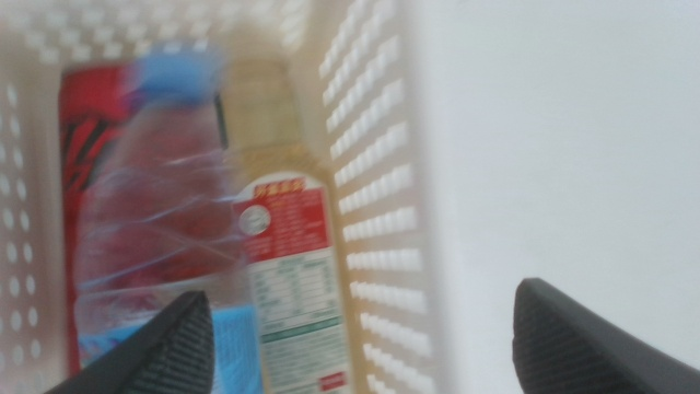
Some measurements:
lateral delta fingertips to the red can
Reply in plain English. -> 12.2 cm left, roughly.
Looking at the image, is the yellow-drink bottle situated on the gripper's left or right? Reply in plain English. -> I'd say left.
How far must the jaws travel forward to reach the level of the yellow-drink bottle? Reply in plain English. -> I'd say 10.5 cm.
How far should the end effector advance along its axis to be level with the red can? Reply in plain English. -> Roughly 12.3 cm ahead of the tips.
